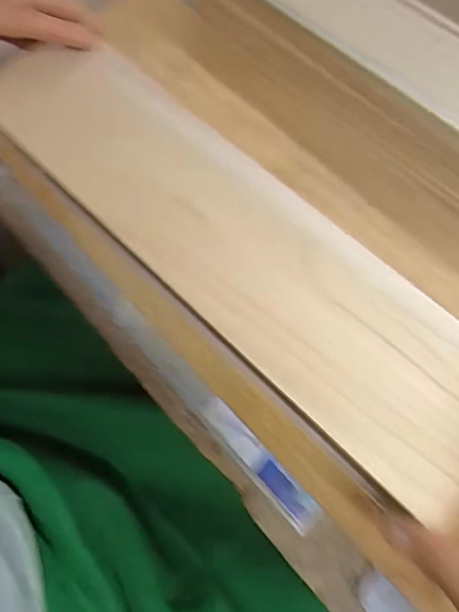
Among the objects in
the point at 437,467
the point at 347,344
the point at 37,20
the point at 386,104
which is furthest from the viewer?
the point at 386,104

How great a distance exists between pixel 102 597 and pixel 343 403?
24.0 centimetres

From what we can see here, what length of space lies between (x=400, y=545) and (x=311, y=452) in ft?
0.336

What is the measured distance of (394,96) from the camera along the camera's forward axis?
0.358 m

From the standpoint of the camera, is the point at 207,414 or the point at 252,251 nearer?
the point at 252,251

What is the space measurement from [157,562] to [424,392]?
0.244 m

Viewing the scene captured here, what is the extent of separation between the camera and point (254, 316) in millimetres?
261

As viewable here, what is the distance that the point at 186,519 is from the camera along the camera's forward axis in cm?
43.5

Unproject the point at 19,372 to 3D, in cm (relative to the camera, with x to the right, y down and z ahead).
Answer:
(-18.9, 5.8, 43.7)

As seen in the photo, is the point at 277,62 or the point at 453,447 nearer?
the point at 453,447

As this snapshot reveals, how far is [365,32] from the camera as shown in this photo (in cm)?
41.9

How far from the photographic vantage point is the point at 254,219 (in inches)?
10.86

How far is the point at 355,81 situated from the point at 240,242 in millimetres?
207

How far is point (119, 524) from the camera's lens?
37.2cm

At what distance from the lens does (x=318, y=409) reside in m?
0.242

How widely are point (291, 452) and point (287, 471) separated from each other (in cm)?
1.4

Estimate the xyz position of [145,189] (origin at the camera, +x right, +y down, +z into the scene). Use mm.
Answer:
(-53, -75, 293)

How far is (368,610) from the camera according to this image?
313mm

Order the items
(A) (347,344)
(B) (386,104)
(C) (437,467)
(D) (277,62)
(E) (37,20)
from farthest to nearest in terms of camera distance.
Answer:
(D) (277,62), (B) (386,104), (E) (37,20), (A) (347,344), (C) (437,467)

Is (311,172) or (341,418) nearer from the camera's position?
(341,418)

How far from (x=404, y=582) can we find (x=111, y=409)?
0.263 m

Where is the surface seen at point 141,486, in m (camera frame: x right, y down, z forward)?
(-0.078, 0.161, 0.438)

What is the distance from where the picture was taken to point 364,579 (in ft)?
1.049
